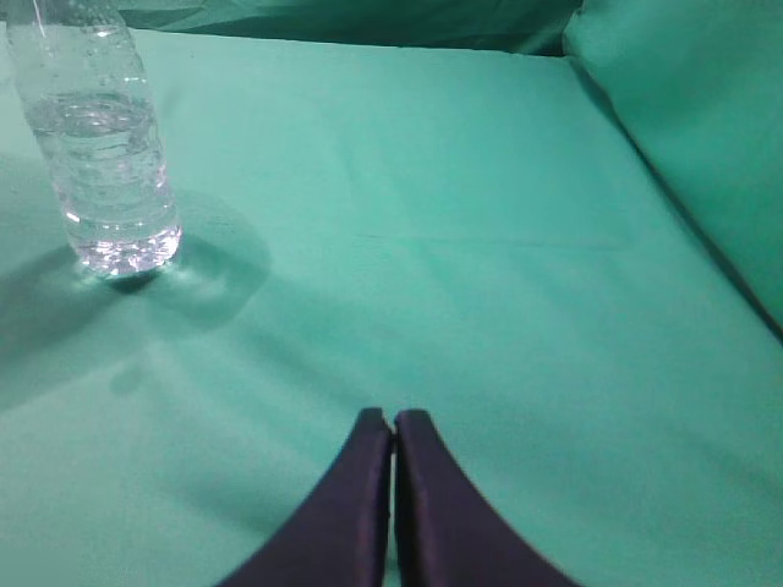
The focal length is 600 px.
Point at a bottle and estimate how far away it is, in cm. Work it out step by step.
Pixel: (82, 88)
Opposite edges: (39, 145), (154, 115)
Span in pixels = sqrt((154 - 39)^2 + (145 - 115)^2) = 119 px
True span ≈ 5.3 cm
Depth = focal length * true span / span in pixels = 600 * 5.3 / 119 = 26.7 cm
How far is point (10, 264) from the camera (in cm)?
34.3
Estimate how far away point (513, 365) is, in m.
0.301
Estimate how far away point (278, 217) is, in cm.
39.2
